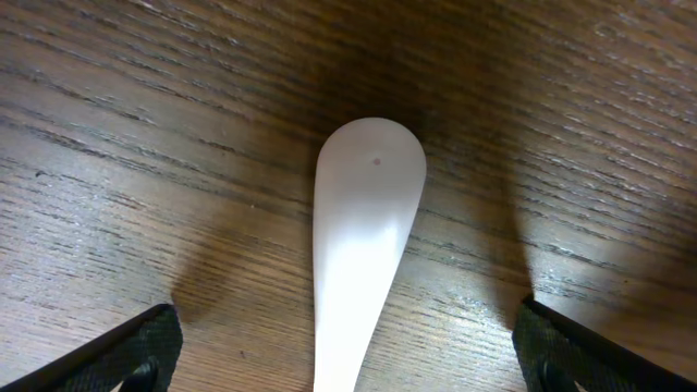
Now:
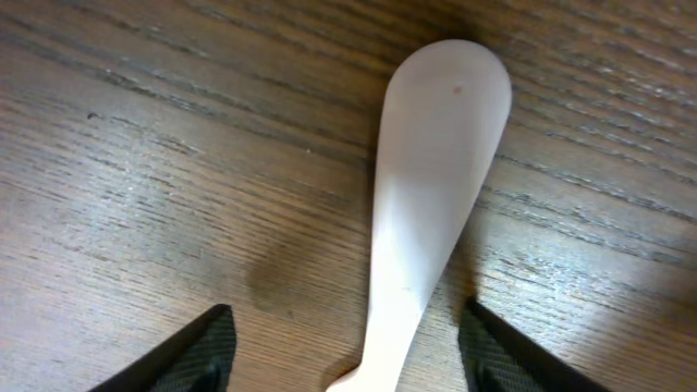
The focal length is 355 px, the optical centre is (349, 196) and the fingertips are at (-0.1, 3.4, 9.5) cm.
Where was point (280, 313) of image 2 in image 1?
[232, 353]
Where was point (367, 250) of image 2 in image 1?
[311, 292]
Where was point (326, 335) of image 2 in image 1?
[278, 373]
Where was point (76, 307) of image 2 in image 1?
[20, 356]
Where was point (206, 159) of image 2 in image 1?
[155, 213]
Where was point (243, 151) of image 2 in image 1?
[191, 206]
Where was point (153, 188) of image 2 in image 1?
[102, 240]
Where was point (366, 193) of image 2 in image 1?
[307, 243]
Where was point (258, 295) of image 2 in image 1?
[210, 337]
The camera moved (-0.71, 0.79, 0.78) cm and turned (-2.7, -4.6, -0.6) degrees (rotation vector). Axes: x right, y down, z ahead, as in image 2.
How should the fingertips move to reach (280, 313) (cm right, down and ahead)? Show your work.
In image 1: (232, 353)
Lens distortion: small
Without the rotation = (232, 353) rotated by (2.7, 4.6, 0.6) degrees = (263, 329)
Parallax in x = 263 - 280 = -17 px
Pixels from centre = 263 - 349 = -86 px
Depth = (focal length × move right - pixels from centre × move ahead) / parallax = (355 × (-0.71) - (-86) × 0.78) / (-17) = (-252.05 - (-67.08)) / (-17) = -184.97 / (-17) = 10.9 cm
Right of the camera = (x - centre x) × depth / focal length = (280 - 349) × 10.9 / 355 = -2.1 cm
Down from the camera = (y - centre y) × depth / focal length = (313 - 196) × 10.9 / 355 = 3.6 cm
Offset = (right, down, depth) - fingertips = (-2.1, 3.6, 10.9) - (-0.1, 3.4, 9.5) = (-2.0, 0.2, 1.4) cm
Would the fingertips close on that exact spot? maybe
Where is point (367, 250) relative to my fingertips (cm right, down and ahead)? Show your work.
In image 1: (311, 292)
Lens distortion: small
Without the rotation = (311, 292) rotated by (2.7, 4.6, 0.6) degrees = (339, 274)
Parallax in x = 339 - 367 = -28 px
Pixels from centre = 339 - 349 = -10 px
Depth = (focal length × move right - pixels from centre × move ahead) / parallax = (355 × (-0.71) - (-10) × 0.78) / (-28) = (-252.05 - (-7.8)) / (-28) = -244.25 / (-28) = 8.7 cm
Right of the camera = (x - centre x) × depth / focal length = (367 - 349) × 8.7 / 355 = 0.4 cm
Down from the camera = (y - centre y) × depth / focal length = (250 - 196) × 8.7 / 355 = 1.3 cm
Offset = (right, down, depth) - fingertips = (0.4, 1.3, 8.7) - (-0.1, 3.4, 9.5) = (0.5, -2.1, -0.8) cm
Would the fingertips close on that exact spot? no
